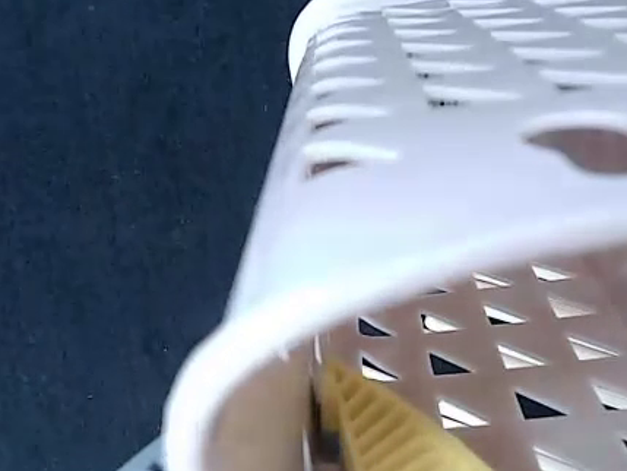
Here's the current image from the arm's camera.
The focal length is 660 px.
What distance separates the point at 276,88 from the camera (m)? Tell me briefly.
0.207 m.

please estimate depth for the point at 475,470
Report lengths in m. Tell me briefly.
Roughly 0.094 m.

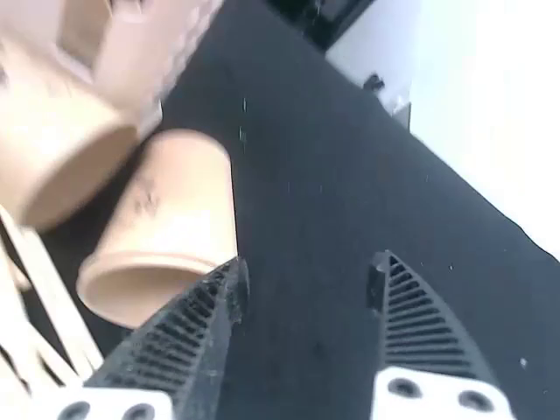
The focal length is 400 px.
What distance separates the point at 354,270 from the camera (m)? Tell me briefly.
0.319 m.

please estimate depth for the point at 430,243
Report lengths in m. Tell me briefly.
Roughly 0.399 m.

